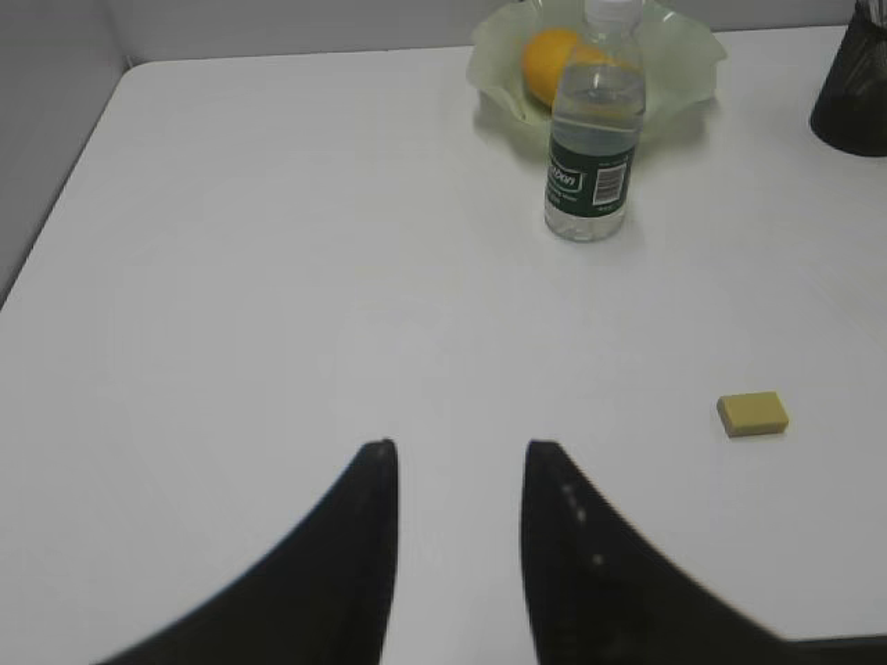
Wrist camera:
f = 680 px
A hand reaching in from which edge of the photo is more likely to knock the yellow eraser, left or right? -> right
Sweeping your eyes left to right across the picture, which one do you see second, the yellow eraser or the bottle near (602, 96)? -> the yellow eraser
